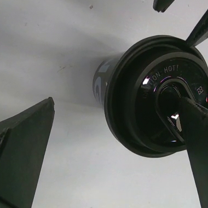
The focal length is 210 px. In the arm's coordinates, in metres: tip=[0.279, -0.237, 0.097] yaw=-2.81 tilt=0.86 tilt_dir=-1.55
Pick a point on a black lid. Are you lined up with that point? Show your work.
Black lid: at (135, 120)
Spot straight below the gripper: (115, 103)
Gap right in the picture ≈ 0.007 m
Gap up in the picture ≈ -0.008 m
Picture right, in the arm's axes = (cos(yaw), sin(yaw)) = (cos(-2.81), sin(-2.81)) = (-0.946, -0.326)
Picture up, in the arm's axes = (-sin(yaw), cos(yaw)) = (0.326, -0.946)
Move = gap right · picture right + gap up · picture up = 0.007 · (-0.946, -0.326) + (-0.008) · (0.326, -0.946) = (-0.009, 0.005) m
Goal = tip + move = (0.279, -0.237) + (-0.009, 0.005) = (0.270, -0.232) m
Distance to move = √((-0.009)² + 0.005²) = 0.010 m
Lined up (within 0.02 m)? 0.010 < 0.02, so yes
